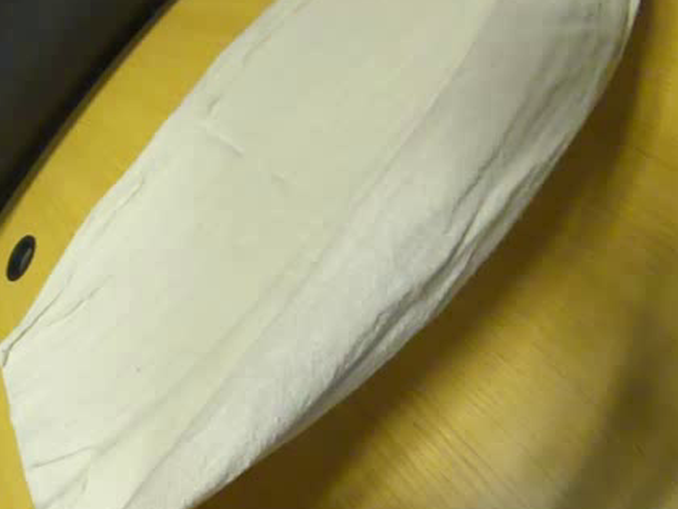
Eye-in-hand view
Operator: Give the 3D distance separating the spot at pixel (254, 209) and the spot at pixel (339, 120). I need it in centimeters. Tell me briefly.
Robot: Approximately 8.1 cm.
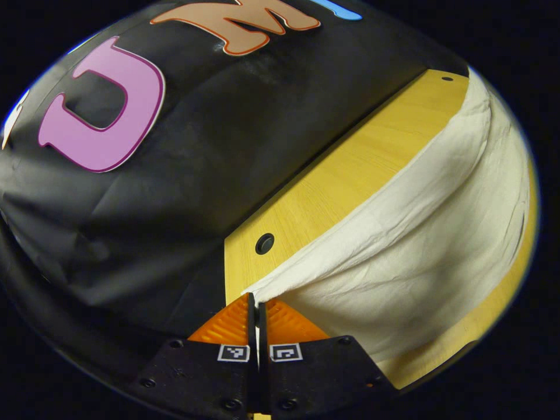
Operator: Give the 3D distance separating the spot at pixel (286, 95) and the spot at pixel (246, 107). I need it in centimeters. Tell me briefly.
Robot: Approximately 8.5 cm.
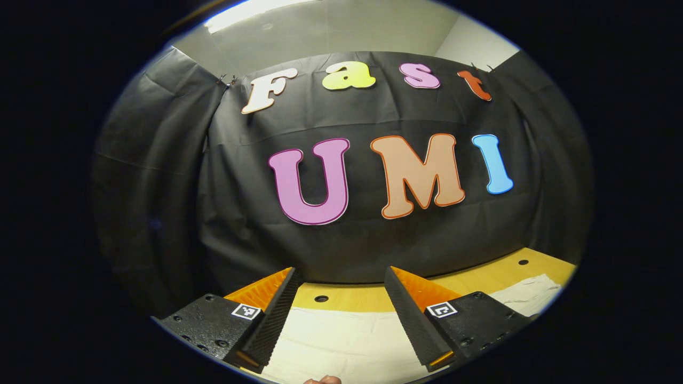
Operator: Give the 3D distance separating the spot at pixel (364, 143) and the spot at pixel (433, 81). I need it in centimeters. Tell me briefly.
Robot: Approximately 51.1 cm.
